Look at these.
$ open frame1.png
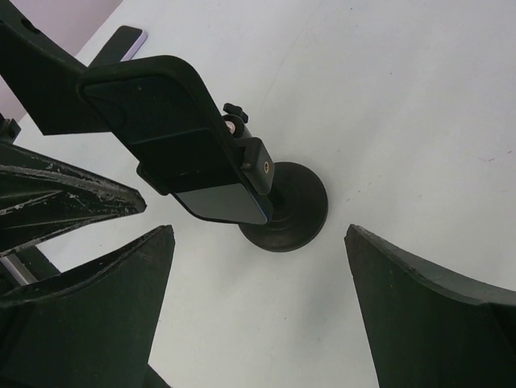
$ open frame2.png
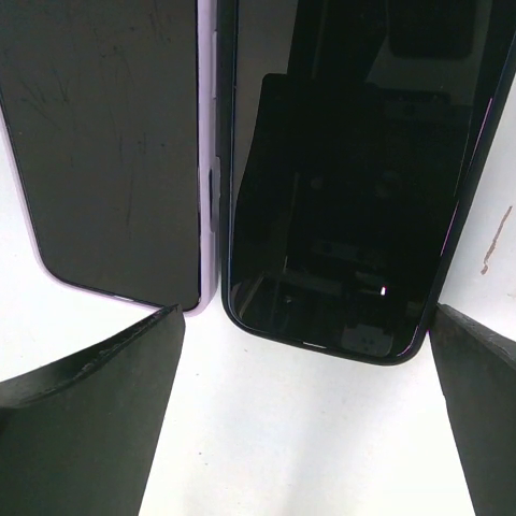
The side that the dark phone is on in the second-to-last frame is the left.
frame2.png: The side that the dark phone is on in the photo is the right.
